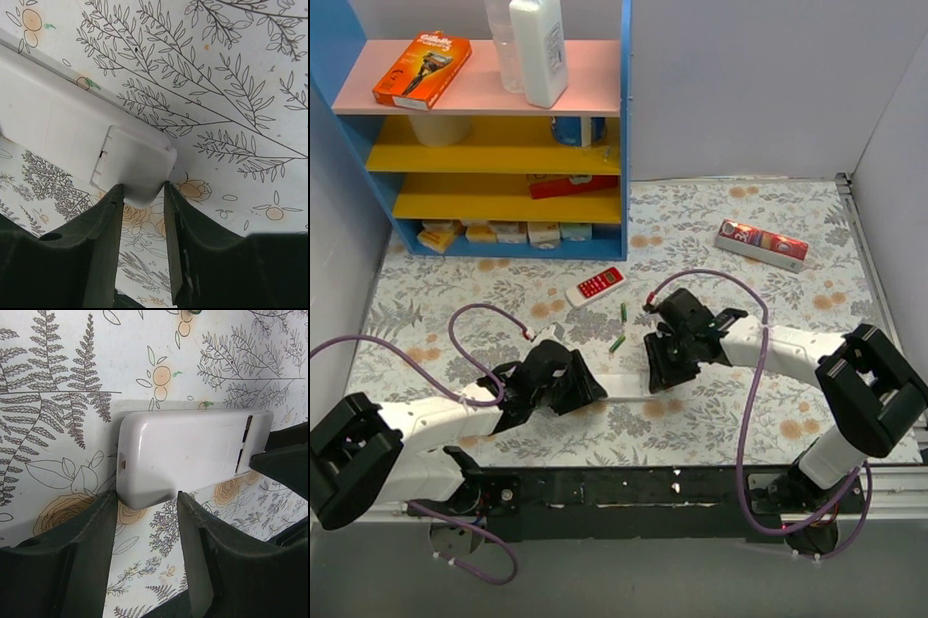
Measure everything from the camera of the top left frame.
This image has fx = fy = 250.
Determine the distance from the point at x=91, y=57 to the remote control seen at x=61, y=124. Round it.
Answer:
roughly 4 cm
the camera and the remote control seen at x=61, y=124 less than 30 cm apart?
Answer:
yes
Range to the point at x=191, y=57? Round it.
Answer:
roughly 12 cm
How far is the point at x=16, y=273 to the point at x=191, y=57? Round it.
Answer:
roughly 11 cm
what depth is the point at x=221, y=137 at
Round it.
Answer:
roughly 13 cm
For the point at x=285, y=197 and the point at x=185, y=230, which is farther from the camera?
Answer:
the point at x=285, y=197
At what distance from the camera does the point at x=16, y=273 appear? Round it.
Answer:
roughly 3 cm
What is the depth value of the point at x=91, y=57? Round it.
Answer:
roughly 13 cm
